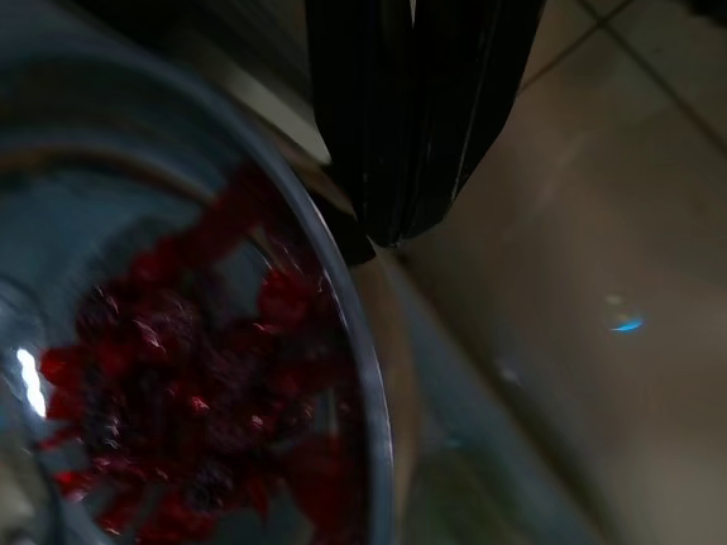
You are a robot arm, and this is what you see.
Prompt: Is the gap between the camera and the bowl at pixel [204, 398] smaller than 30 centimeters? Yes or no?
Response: Yes

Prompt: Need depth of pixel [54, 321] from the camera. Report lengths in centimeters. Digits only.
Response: 16.3

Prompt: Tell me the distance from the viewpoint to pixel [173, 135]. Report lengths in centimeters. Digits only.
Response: 12.0

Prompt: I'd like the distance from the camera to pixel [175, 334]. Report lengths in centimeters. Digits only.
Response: 13.7

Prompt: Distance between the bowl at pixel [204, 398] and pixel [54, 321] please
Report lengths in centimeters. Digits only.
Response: 6.6

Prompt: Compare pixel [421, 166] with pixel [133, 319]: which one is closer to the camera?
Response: pixel [421, 166]

